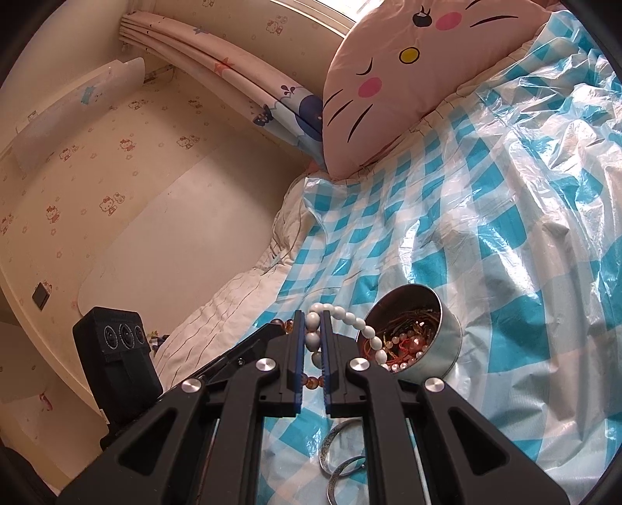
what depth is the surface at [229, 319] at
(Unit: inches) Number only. 22.4
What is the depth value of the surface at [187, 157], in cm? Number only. 100.7
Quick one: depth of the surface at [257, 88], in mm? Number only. 845
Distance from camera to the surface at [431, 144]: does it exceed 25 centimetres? Yes
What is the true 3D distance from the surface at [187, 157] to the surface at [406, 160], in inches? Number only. 39.7
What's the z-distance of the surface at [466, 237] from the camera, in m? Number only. 0.224
